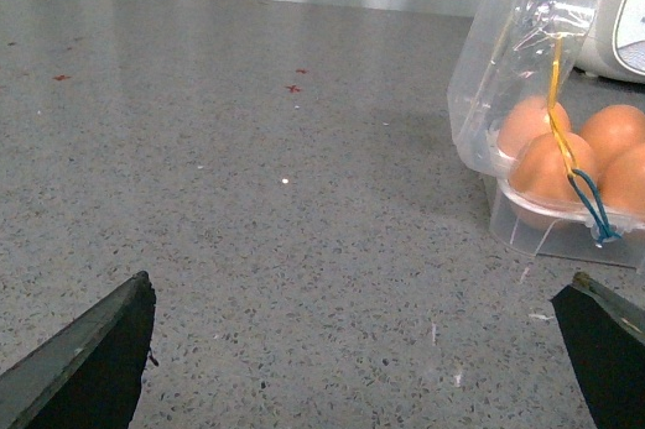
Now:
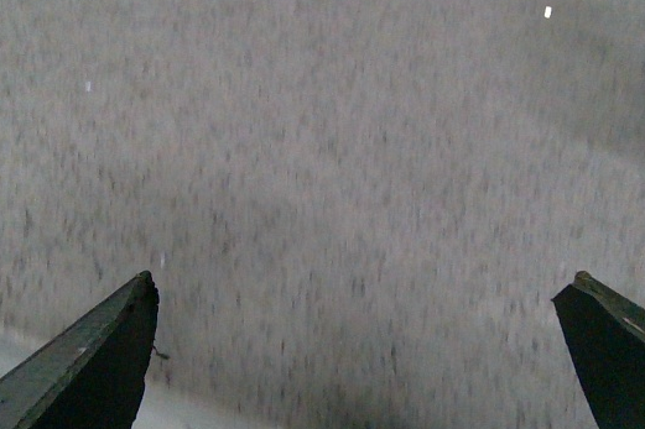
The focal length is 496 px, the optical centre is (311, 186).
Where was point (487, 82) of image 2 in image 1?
[338, 175]
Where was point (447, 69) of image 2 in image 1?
[306, 170]
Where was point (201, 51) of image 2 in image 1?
[93, 175]
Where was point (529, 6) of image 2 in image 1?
[370, 121]
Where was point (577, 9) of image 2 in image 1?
[408, 120]
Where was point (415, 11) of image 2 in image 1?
[279, 132]
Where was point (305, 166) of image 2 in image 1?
[184, 251]
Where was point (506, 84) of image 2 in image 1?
[354, 175]
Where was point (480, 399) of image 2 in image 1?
[341, 411]
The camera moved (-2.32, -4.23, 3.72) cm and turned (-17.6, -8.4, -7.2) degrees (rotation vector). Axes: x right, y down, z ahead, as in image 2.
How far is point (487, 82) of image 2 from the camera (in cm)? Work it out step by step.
Same point in image 1: (338, 175)
Lens distortion: small
Corrected for the turn = (338, 175) rotated by (17.6, 8.4, 7.2) degrees = (427, 23)
Disparity in x = 427 - 487 = -60 px
Pixels from centre = 427 - 311 = 116 px
Depth = (focal length * move right - pixels from centre * move ahead) / disparity = (496 * (-2.32) - 116 * 3.72) / (-60) = (-1150.72 - 431.52) / (-60) = -1582.24 / (-60) = 26.4 cm
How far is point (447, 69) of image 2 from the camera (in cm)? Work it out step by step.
Same point in image 1: (306, 170)
Lens distortion: small
Corrected for the turn = (306, 170) rotated by (17.6, 8.4, 7.2) degrees = (394, 14)
Disparity in y = 14 - 69 = -55 px
Pixels from centre = 14 - 186 = -172 px
Depth = (focal length * move down - pixels from centre * move ahead) / disparity = (496 * (-4.23) - (-172) * 3.72) / (-55) = (-2098.08 - (-639.84)) / (-55) = -1458.24 / (-55) = 26.5 cm
